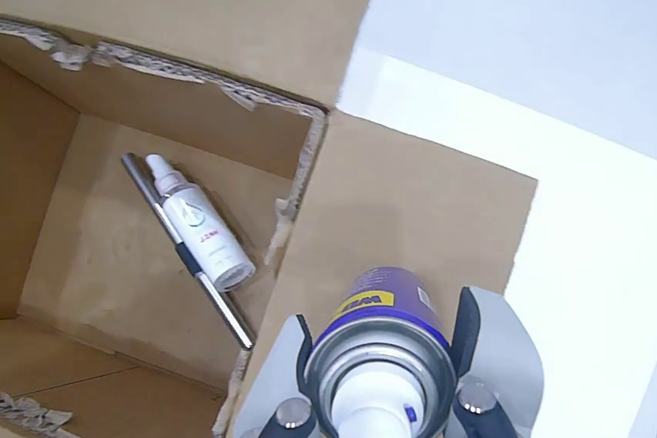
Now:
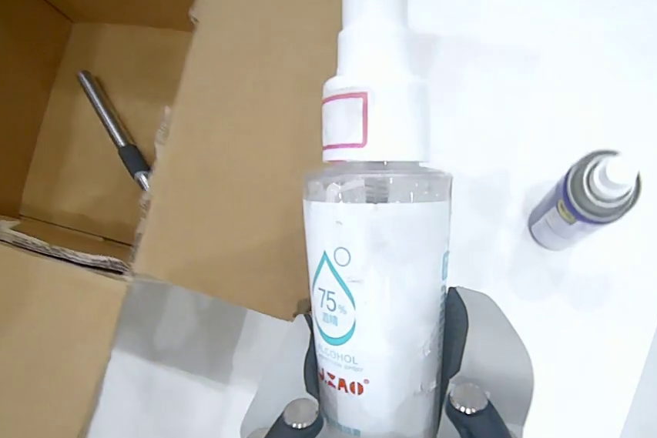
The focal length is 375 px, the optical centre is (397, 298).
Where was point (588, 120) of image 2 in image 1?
[581, 281]
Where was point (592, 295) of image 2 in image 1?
[570, 435]
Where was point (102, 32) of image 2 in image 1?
[115, 132]
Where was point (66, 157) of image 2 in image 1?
[73, 262]
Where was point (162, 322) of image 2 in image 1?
hidden
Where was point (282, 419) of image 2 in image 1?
on the gripper
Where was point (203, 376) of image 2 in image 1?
out of view
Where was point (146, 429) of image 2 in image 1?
out of view
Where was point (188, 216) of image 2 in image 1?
out of view
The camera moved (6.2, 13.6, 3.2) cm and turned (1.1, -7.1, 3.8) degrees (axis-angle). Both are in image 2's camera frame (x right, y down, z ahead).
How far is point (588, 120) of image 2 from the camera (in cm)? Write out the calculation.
Same point in image 1: (581, 281)
Lens distortion: too large to triangulate
Depth by eye ≈ 32.2 cm
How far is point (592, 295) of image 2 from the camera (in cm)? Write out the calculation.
Same point in image 1: (570, 435)
Lens distortion: small
Corrected for the turn = (570, 435) rotated by (-1.1, 7.1, -3.8) degrees = (642, 439)
Parallax in y = 439 − 295 = 144 px
Pixels from centre = 439 − 298 = 141 px
Depth = (focal length × move down − pixels from centre × move ahead) / parallax = (375 × 13.6 − 141 × 3.2) / 144 = (5100 − 451.2) / 144 = 4648.8 / 144 = 32.3 cm
